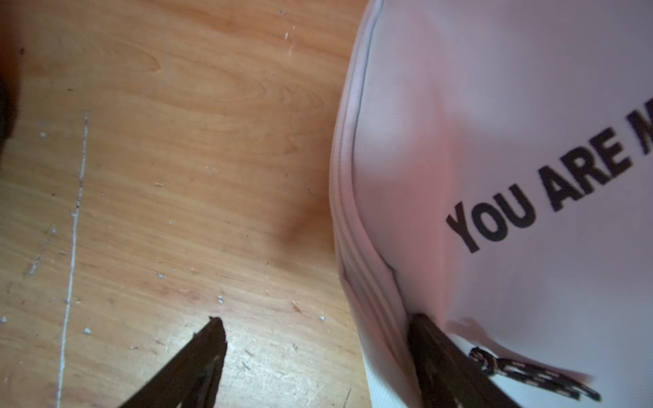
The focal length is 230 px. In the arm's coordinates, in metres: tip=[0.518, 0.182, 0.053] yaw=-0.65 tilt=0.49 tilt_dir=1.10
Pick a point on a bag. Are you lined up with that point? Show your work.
Bag: pixel (493, 157)
Going straight down, the gripper lands at: (321, 296)
Error right in the image ≈ 0.078 m
Error up in the image ≈ 0.067 m
Image right, in the arm's axes = (cos(yaw), sin(yaw)) = (cos(-0.65), sin(-0.65)) = (0.796, -0.605)
Image up, in the arm's axes = (-sin(yaw), cos(yaw)) = (0.605, 0.796)
Move = error right × image right + error up × image up = 0.078 × (0.796, -0.605) + 0.067 × (0.605, 0.796) = (0.103, 0.006) m
Goal = tip + move = (0.518, 0.182) + (0.103, 0.006) = (0.621, 0.188) m
Distance to move = √(0.103² + 0.006²) = 0.103 m
Lined up (within 0.02 m)? 0.103 ≥ 0.02, so no
